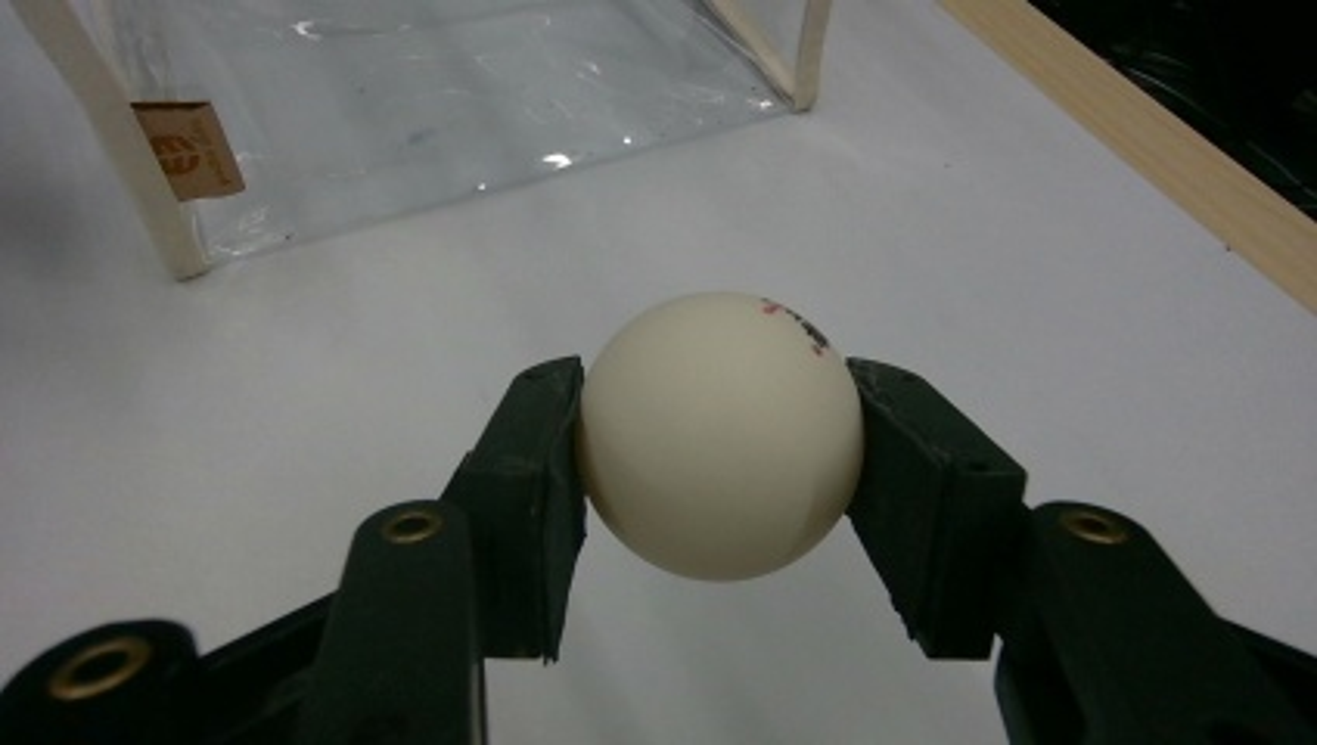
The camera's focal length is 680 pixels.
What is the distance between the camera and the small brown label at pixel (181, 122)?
17.4 cm

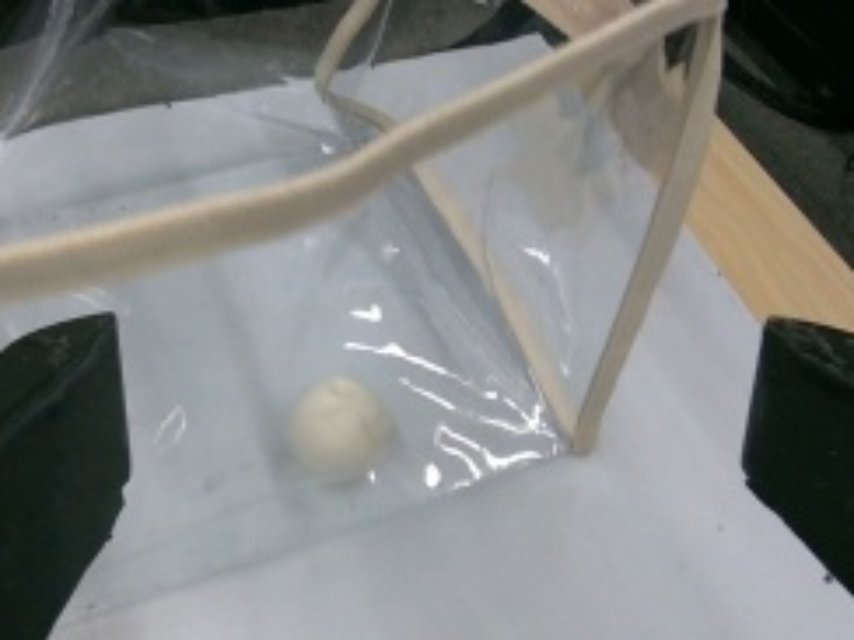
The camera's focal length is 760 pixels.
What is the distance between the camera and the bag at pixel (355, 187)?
13.3 cm

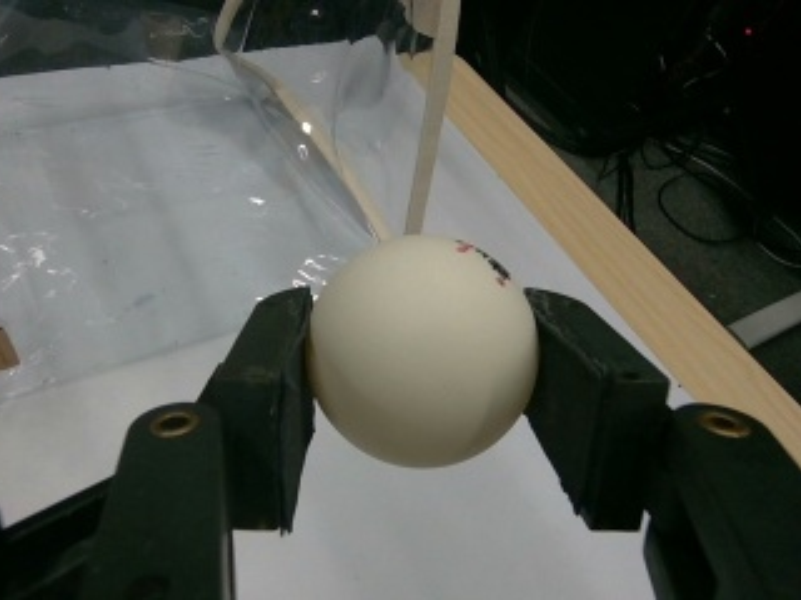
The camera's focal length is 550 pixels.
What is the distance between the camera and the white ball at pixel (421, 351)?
8.0 cm

